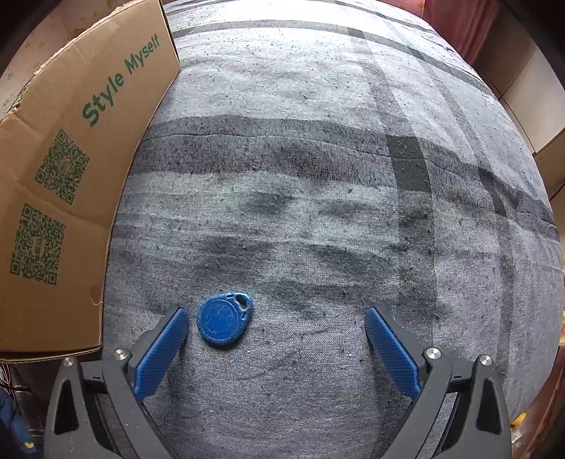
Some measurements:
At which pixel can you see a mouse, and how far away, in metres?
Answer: There isn't a mouse in this view.
Which is nearer to the camera, would you say: the surface at (298, 388) or the surface at (157, 222)?
Answer: The surface at (298, 388) is nearer.
